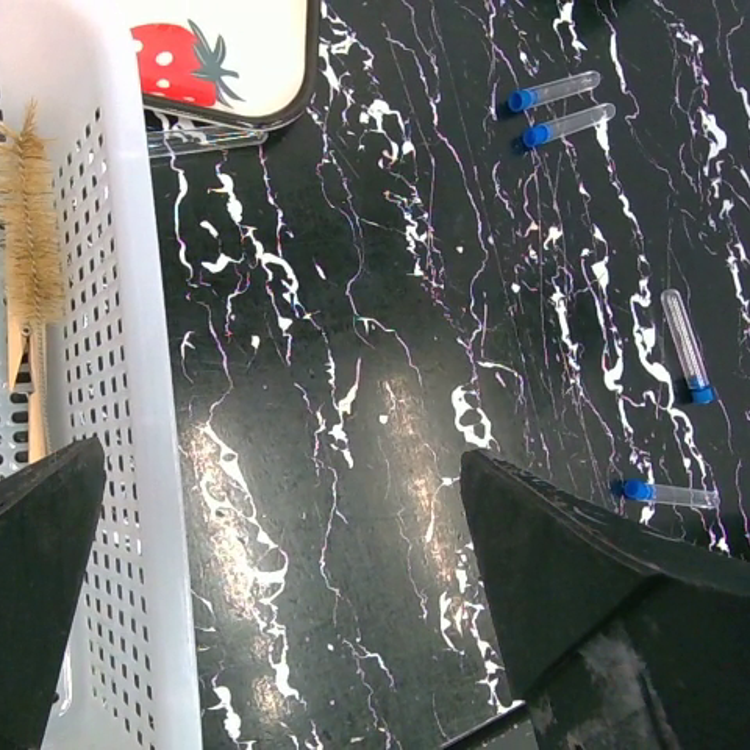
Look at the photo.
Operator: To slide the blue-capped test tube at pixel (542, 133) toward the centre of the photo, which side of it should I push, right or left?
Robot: right
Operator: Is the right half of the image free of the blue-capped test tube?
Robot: no
